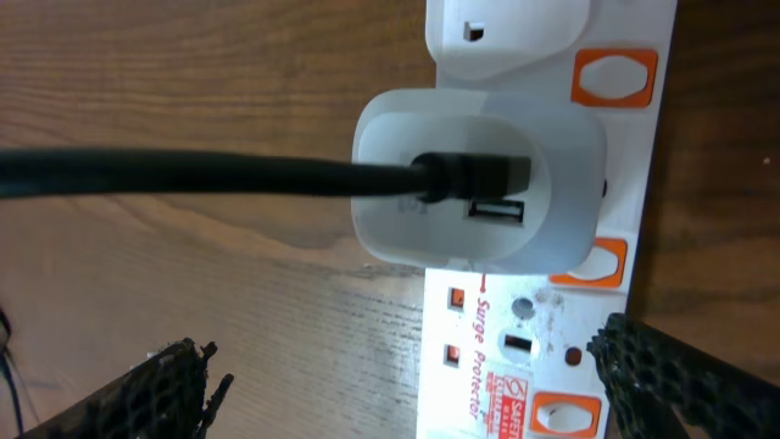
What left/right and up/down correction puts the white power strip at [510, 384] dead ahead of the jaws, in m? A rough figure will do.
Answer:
Right: 0.04 m and down: 0.04 m
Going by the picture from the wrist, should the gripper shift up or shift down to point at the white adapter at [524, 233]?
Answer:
Up
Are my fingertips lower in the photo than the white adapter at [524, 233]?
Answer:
Yes
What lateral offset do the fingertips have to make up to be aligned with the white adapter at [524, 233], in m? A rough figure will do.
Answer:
Right: 0.03 m
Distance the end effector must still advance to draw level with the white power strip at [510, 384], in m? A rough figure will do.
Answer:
0.03 m
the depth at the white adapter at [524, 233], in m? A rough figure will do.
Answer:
0.09 m
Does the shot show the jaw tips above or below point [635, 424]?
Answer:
Above
